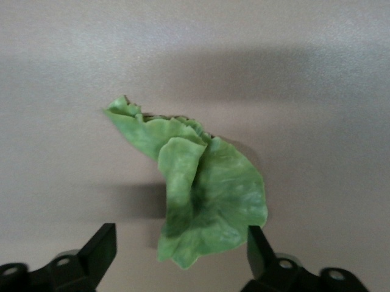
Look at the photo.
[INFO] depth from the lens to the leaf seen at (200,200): 17.4 centimetres
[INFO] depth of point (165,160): 15.6 centimetres
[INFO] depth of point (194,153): 14.9 centimetres
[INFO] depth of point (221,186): 16.8 centimetres
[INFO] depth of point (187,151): 14.9 centimetres
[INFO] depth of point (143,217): 18.9 centimetres
